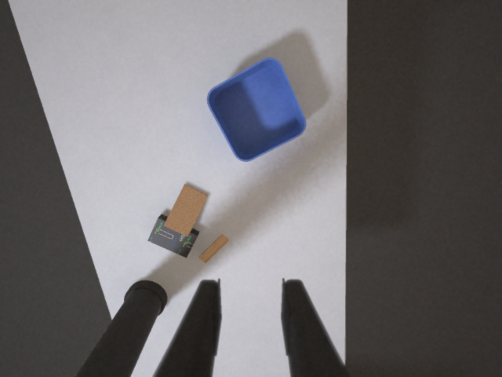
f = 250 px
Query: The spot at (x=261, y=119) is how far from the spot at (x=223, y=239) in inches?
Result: 9.9 in.
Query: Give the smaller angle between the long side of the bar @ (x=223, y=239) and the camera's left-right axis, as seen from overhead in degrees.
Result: 47°.
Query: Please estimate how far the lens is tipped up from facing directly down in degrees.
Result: 17°.
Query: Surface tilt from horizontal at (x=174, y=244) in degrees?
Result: 0°.
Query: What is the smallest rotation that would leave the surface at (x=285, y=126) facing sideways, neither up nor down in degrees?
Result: 90°.
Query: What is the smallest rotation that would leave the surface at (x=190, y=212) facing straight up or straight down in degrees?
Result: 15°.
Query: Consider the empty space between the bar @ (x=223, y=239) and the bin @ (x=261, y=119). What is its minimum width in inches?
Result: 6.8 in.
